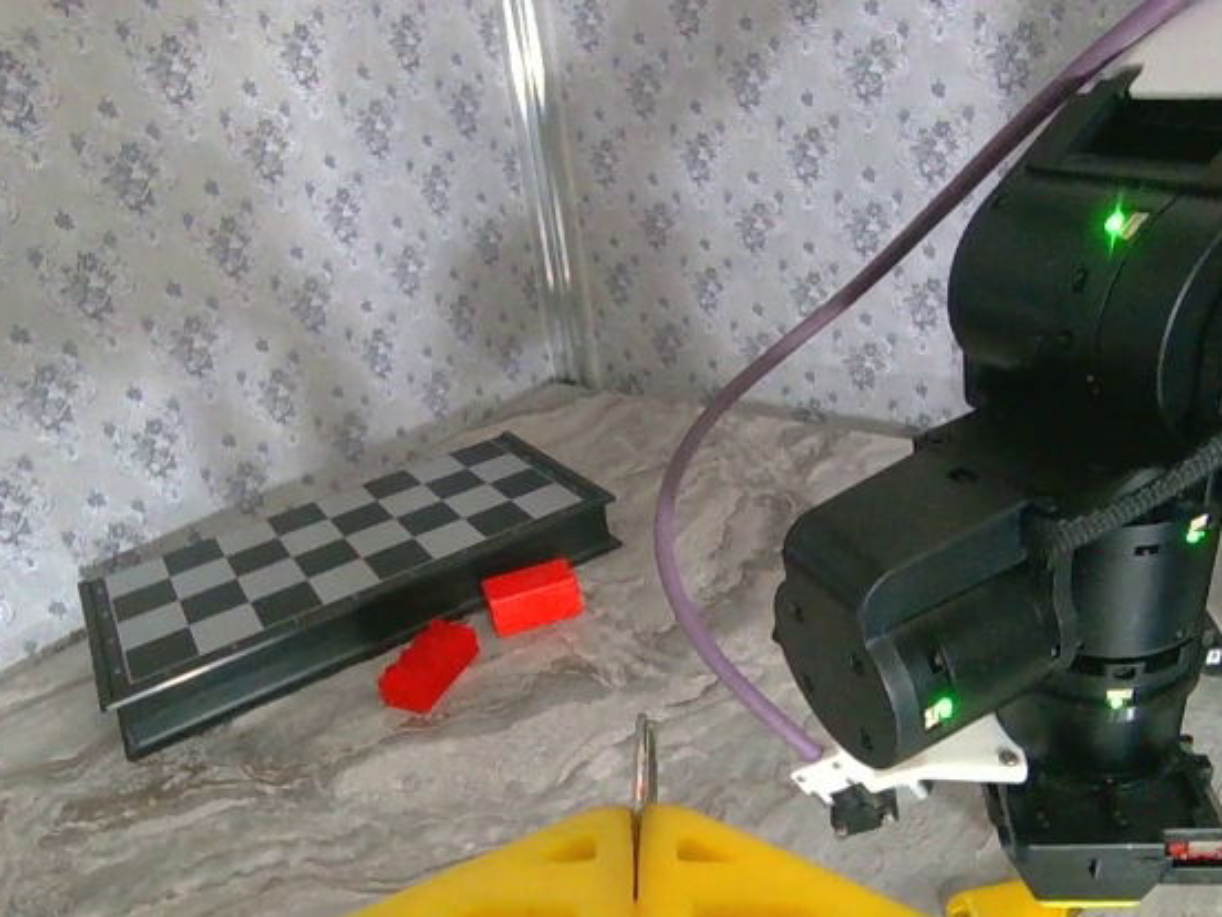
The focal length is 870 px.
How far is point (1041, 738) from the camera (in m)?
0.274
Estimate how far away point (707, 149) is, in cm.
84.5
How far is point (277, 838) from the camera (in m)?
0.448
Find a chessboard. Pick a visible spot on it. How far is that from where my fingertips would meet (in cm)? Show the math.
Where the fingertips would meet: pixel (631, 860), depth ≈ 9.3 cm
Chessboard: pixel (246, 614), depth ≈ 56.4 cm
Ahead = object depth - fingertip depth = 56.4 - 9.3 = 47.1 cm
Right of the fingertips ≈ -24.4 cm
Down from the fingertips ≈ 1.8 cm
Straight-line distance = sqrt(ahead^2 + right^2 + down^2) = sqrt(47.1^2 + (-24.4)^2 + 1.8^2) = 53.1 cm
